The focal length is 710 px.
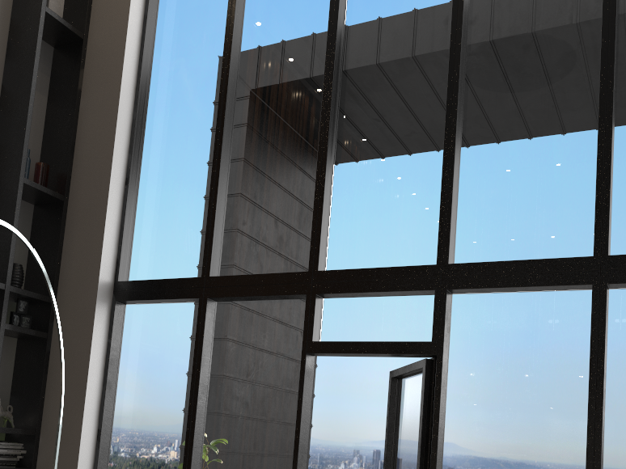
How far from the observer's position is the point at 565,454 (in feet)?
12.3

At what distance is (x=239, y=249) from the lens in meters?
5.11

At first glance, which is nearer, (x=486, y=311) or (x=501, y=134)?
(x=486, y=311)

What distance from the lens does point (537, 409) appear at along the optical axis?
153 inches

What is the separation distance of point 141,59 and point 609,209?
377cm

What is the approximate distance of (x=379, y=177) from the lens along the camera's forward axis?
4772 mm

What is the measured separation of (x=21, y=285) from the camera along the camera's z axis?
529 centimetres

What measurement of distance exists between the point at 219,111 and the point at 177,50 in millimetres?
858

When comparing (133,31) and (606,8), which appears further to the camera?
(133,31)

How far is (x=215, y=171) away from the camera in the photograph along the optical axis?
5.27 meters

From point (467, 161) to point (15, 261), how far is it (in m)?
3.48

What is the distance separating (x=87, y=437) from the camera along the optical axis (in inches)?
196

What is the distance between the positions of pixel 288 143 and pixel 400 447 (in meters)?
2.25

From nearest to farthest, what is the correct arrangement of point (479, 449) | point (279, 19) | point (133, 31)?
point (479, 449) < point (279, 19) < point (133, 31)

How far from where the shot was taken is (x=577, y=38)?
4.47 meters

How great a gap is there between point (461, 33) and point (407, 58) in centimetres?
39

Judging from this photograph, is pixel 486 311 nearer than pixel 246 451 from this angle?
Yes

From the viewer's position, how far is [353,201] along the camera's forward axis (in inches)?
189

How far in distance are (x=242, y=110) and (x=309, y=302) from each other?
1667 millimetres

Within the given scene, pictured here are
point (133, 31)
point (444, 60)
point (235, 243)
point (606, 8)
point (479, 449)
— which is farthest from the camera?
point (133, 31)

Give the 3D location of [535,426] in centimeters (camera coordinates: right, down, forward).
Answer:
(123, 105, 386)

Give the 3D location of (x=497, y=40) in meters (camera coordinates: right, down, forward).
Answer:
(1.12, -1.15, 4.69)

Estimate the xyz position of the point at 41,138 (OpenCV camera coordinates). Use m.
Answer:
(-2.22, -0.77, 5.92)
